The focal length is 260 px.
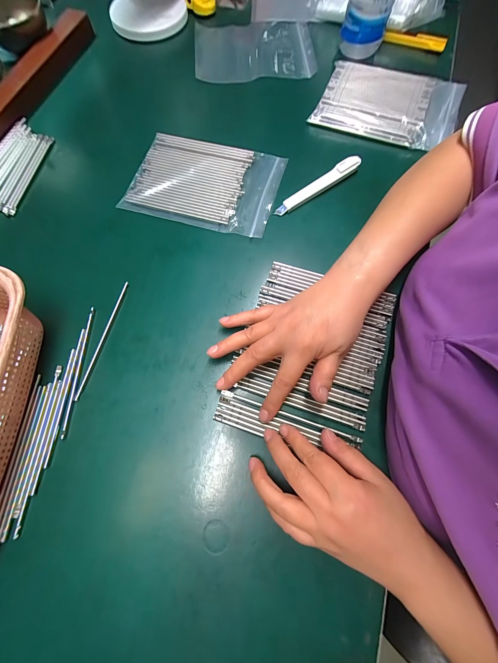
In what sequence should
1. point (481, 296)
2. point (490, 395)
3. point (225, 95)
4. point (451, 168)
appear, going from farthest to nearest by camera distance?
point (225, 95), point (451, 168), point (481, 296), point (490, 395)

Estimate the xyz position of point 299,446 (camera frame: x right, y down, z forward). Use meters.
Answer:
(0.044, 0.102, 0.230)

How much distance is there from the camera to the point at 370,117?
0.41 meters

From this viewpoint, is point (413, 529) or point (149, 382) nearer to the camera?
point (413, 529)

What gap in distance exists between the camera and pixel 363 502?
190 mm

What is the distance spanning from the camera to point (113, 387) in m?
0.27

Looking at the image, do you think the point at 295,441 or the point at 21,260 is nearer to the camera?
the point at 295,441

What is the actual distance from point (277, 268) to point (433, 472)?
0.796 ft

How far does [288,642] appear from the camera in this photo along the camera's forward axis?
20.6 cm

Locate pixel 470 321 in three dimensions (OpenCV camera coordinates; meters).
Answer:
(0.170, -0.006, 0.215)

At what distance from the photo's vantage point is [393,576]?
0.625ft

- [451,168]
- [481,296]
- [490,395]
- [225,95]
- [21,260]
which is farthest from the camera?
[225,95]

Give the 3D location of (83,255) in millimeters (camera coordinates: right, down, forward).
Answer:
(-213, -97, 332)

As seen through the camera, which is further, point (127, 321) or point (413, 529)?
point (127, 321)

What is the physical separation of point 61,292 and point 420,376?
0.38 m

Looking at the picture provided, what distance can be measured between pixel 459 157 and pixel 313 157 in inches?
9.21

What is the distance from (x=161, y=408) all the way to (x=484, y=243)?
324mm

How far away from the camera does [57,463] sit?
9.55 inches

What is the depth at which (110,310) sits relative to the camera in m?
0.31

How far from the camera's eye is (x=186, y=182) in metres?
0.38

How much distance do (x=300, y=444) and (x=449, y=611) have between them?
14.6cm

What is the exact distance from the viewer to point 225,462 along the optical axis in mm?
249

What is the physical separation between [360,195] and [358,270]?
17.9 centimetres
